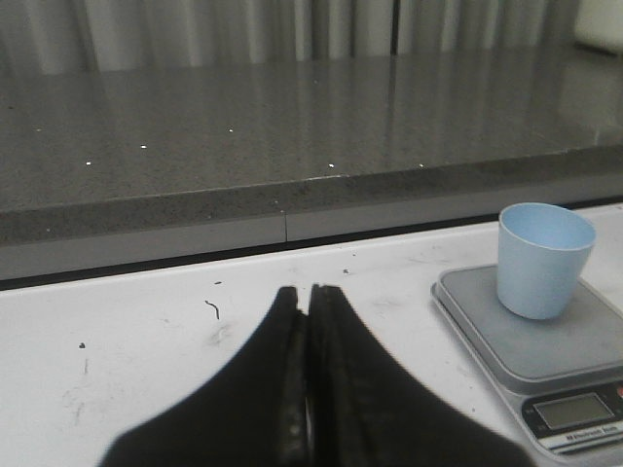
camera-to-scale at (x=546, y=351) distance:
39.2 centimetres
depth at pixel (x=140, y=209):
52.4 centimetres
pixel (x=436, y=48) observed depth:
119.5 centimetres
the cup at (x=541, y=259) depth estimate:
38.4 centimetres
estimated depth of pixel (x=563, y=224):
42.9 centimetres
Distance (the scale at (x=546, y=351), the cup at (x=541, y=259)):
7.7 centimetres
viewer distance to pixel (x=207, y=305):
50.4 centimetres
